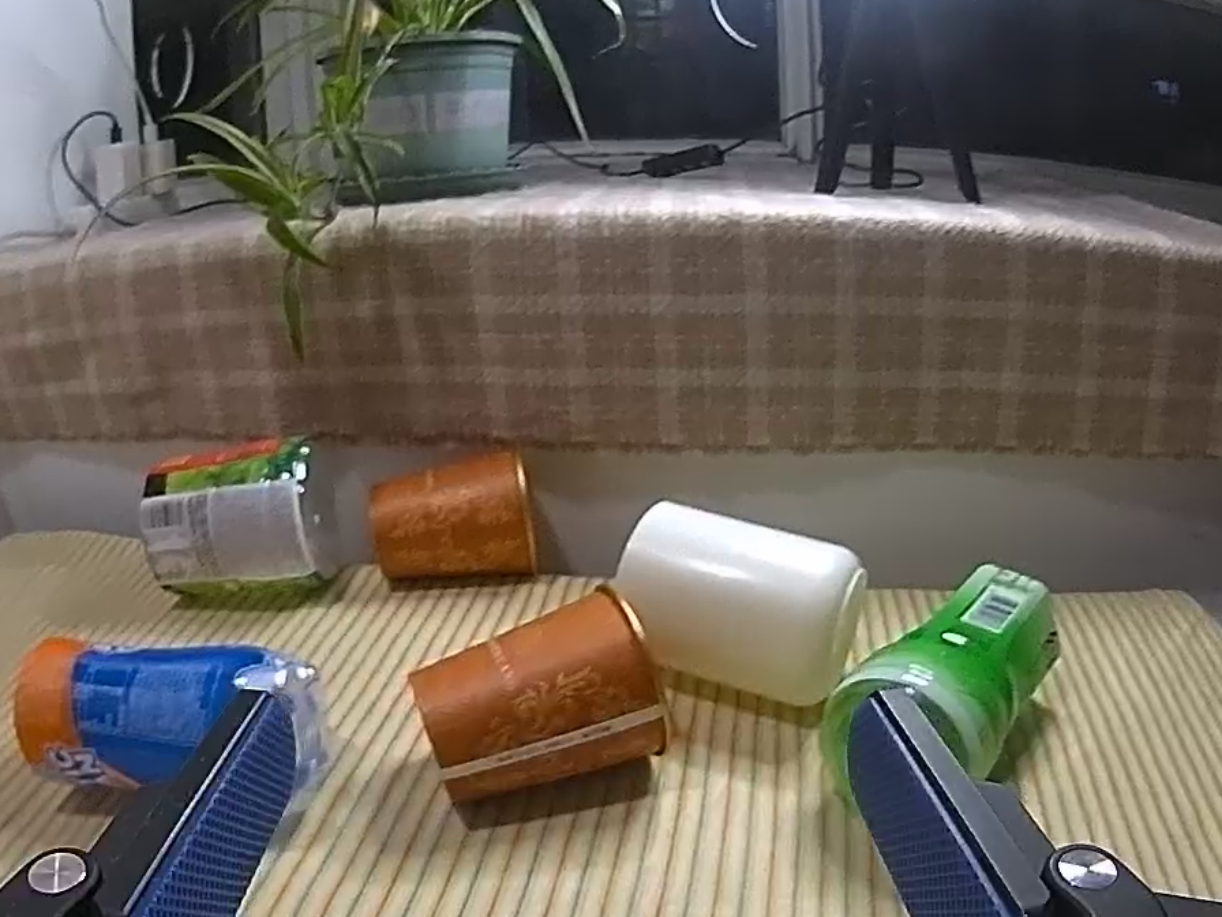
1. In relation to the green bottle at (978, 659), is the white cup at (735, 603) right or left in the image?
left
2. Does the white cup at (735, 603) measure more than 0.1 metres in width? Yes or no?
no
